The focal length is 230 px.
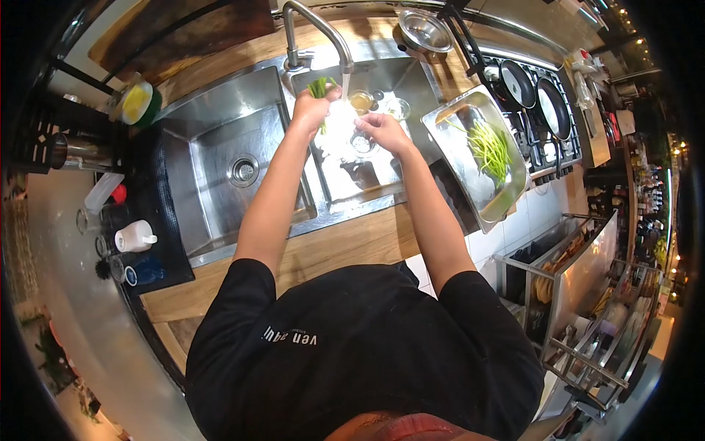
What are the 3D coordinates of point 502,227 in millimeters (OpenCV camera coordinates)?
(1250, 60, 1515)

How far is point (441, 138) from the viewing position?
50.7 centimetres

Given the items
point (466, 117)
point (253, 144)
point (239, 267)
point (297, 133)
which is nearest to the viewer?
point (239, 267)

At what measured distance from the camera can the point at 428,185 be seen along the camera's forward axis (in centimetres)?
39.7

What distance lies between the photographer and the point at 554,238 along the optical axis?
5.154ft

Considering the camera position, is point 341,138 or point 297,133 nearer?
point 297,133

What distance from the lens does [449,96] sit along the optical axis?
507 millimetres

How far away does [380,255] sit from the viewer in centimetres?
51.6

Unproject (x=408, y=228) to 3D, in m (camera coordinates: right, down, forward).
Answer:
(0.143, 0.020, 0.524)

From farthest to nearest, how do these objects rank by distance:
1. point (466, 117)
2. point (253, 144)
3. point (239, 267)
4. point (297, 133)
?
point (253, 144), point (466, 117), point (297, 133), point (239, 267)

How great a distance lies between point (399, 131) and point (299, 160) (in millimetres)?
203

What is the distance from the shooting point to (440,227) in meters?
0.377

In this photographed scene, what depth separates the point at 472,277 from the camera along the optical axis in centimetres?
32.4

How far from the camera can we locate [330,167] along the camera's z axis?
0.673m

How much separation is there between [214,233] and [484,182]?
83.0 centimetres

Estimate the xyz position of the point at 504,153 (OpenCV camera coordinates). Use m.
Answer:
(0.439, -0.185, 0.503)

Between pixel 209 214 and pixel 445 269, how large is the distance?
682 mm

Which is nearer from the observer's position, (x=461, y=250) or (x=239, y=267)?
(x=239, y=267)

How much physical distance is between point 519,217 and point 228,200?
2036 mm

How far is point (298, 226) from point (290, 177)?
0.150m

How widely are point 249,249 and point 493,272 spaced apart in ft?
5.868

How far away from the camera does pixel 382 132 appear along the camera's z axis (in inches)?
16.58
